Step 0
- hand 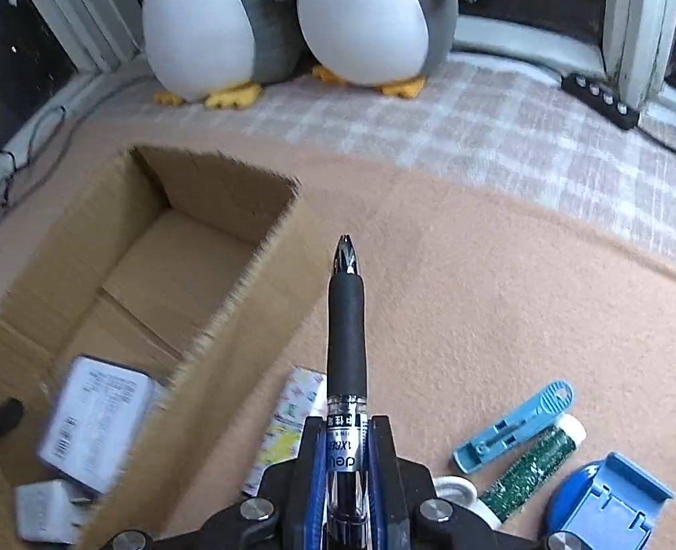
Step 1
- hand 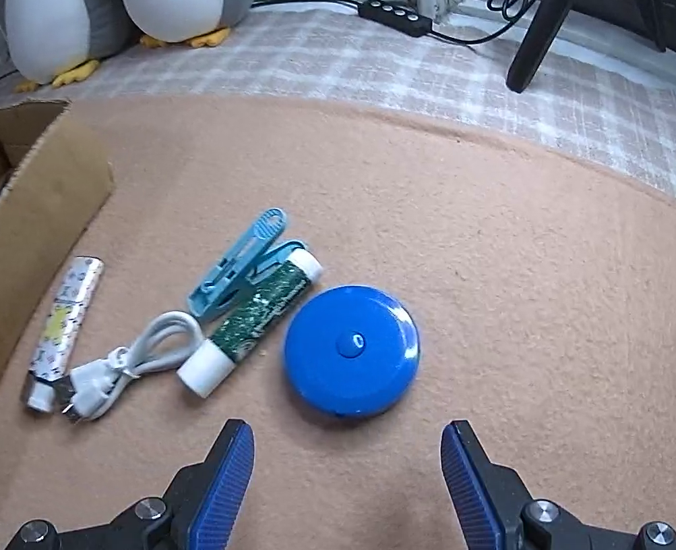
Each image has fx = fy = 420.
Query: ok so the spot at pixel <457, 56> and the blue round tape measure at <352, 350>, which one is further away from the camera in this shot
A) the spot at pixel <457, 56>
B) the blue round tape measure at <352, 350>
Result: A
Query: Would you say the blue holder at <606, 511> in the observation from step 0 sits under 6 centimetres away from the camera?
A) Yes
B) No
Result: B
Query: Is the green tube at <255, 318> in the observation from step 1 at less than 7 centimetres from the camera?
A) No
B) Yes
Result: A
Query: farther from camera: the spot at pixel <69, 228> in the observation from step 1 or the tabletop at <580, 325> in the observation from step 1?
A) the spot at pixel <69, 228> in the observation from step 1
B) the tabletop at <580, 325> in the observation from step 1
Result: A
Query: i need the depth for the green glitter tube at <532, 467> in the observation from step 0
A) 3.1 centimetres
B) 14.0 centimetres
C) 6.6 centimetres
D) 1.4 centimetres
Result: B
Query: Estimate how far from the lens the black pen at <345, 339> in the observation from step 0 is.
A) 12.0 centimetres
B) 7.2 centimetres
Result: A
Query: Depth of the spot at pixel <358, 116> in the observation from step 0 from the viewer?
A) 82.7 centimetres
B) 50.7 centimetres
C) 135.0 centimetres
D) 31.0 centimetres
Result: D
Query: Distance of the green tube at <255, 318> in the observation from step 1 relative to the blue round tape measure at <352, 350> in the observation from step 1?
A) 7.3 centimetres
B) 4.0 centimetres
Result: B
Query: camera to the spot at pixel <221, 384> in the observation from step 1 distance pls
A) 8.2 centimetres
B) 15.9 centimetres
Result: B
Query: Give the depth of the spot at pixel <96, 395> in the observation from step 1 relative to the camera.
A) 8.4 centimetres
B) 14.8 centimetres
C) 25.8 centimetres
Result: B
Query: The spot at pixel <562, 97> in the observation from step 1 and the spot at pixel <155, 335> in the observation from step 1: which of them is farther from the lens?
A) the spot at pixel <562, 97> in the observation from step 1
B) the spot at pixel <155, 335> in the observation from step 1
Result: A
